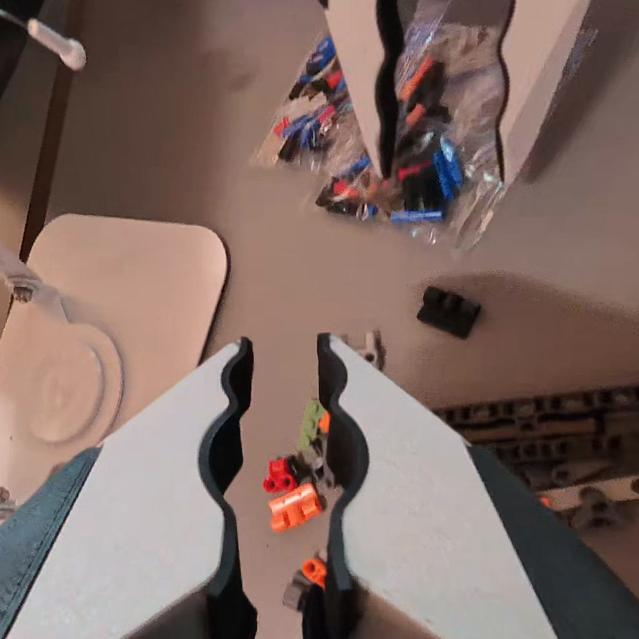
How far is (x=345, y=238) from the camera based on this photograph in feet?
0.898

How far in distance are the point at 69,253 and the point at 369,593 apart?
0.340 metres

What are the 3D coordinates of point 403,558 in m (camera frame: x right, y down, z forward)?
(0.012, 0.034, 0.070)

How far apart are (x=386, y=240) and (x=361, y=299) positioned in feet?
0.101

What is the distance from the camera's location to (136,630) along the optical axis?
0.058 meters

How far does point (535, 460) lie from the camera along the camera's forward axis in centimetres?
19.3

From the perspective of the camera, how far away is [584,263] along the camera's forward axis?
226mm

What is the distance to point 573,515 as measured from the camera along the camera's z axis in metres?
0.191

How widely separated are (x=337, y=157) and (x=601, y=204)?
0.126m

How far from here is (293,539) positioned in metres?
0.231

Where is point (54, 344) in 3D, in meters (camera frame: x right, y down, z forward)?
(-0.168, 0.018, 0.322)

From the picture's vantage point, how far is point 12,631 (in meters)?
0.057

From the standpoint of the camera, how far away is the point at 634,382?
20.4 centimetres

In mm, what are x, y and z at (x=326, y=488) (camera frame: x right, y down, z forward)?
(3, 79, 233)

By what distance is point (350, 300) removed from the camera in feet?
0.856
